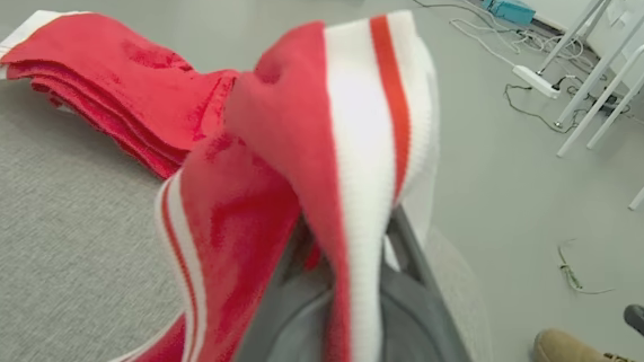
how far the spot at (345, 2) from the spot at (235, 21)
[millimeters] 725 mm
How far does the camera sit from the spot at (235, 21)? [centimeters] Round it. 173 cm
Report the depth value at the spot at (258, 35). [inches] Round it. 67 in
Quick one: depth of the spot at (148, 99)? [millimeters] 343 mm
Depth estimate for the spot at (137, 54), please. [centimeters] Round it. 37 cm
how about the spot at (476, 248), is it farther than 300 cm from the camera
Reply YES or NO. NO
